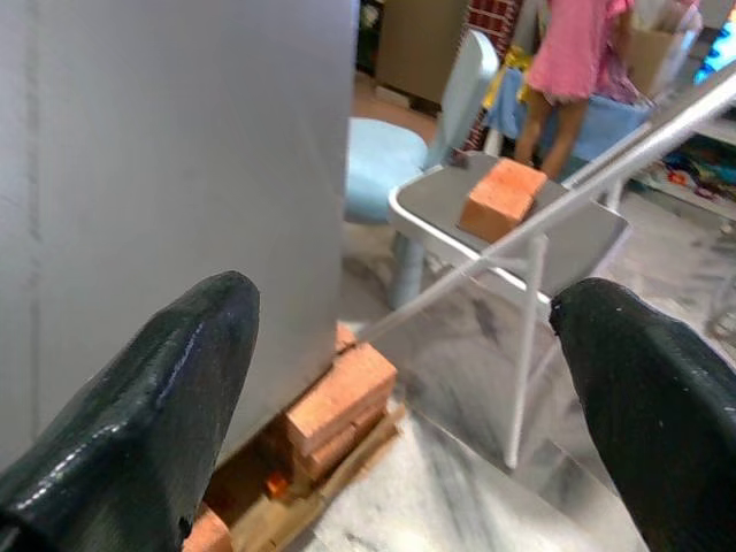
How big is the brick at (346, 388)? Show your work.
Real size ≈ 21.3 cm
Edge pixels: (287, 434), (385, 359)
Apparent size = sqrt((385 - 287)^2 + (434 - 359)^2) = 123 px
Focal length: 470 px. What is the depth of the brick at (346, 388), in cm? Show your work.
Distance = focal length * real size / apparent size = 470 * 21.3 / 123 = 81.4 cm
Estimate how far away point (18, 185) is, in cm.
29.6
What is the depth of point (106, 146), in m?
0.328
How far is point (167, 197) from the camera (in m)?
0.388
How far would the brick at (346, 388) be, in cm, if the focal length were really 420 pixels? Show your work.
Distance = focal length * real size / apparent size = 420 * 21.3 / 123 = 72.7 cm
